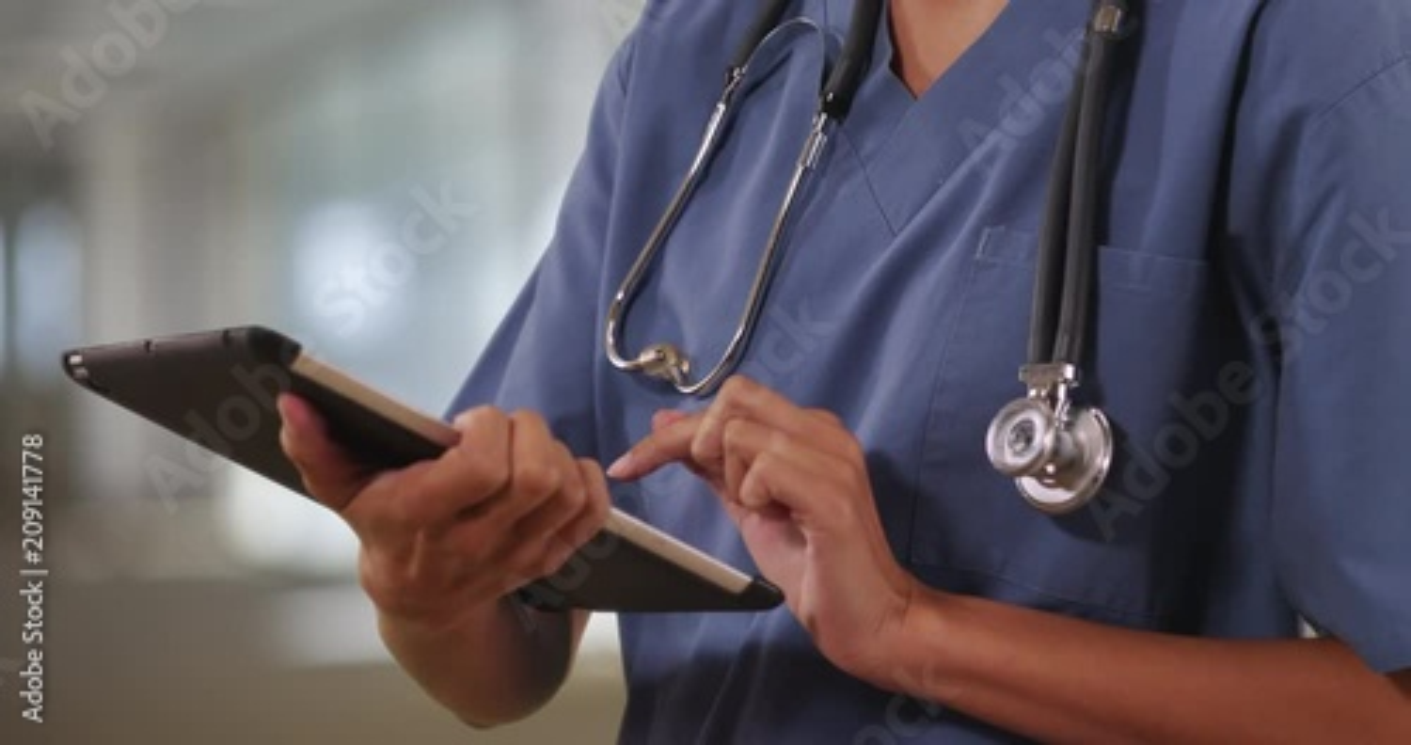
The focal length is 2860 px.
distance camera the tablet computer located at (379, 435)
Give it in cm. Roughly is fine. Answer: Roughly 109 cm.
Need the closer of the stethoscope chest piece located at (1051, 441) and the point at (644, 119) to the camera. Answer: The stethoscope chest piece located at (1051, 441) is closer to the camera.
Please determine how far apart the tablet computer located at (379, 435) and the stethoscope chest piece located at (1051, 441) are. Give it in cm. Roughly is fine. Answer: About 27 cm.
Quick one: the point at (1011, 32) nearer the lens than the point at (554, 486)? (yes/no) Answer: no
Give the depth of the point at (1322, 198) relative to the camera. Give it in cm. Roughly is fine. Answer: Depth: 117 cm.
